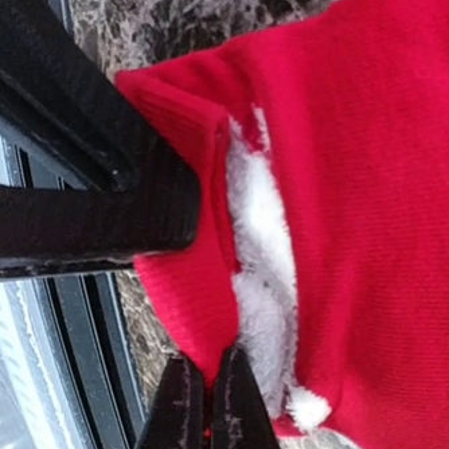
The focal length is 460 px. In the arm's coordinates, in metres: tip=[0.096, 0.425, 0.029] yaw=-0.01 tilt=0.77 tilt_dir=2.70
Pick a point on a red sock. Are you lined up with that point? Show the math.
Red sock: at (440, 132)
Going straight down, the gripper lands at: (207, 370)
Error right in the picture ≈ 0.031 m
Error up in the picture ≈ 0.046 m
Picture right, in the arm's axes = (cos(yaw), sin(yaw)) = (cos(-0.01), sin(-0.01)) = (1.000, -0.010)
Picture up, in the arm's axes = (-sin(yaw), cos(yaw)) = (0.010, 1.000)
Move = error right × picture right + error up × picture up = 0.031 × (1.000, -0.010) + 0.046 × (0.010, 1.000) = (0.031, 0.046) m
New position = tip + move = (0.096, 0.425) + (0.031, 0.046) = (0.127, 0.471) m
Distance to move = √(0.031² + 0.046²) = 0.055 m
Lined up (within 0.02 m)? 0.055 ≥ 0.02, so no
